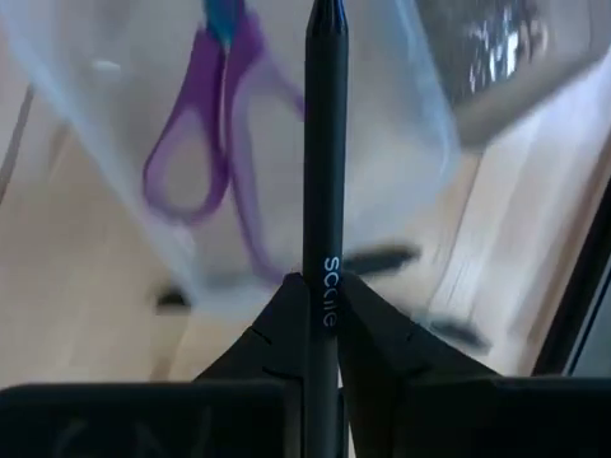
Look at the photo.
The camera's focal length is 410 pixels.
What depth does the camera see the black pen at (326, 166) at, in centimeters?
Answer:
Roughly 10 centimeters.
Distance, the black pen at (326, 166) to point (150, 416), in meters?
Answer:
0.08 meters or so.
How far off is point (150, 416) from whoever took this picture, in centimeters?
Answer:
I'd estimate 3 centimeters.
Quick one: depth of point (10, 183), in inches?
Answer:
I'd estimate 6 inches.
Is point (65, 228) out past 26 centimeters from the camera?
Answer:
no
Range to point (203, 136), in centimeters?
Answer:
Point (203, 136) sits about 18 centimeters away.
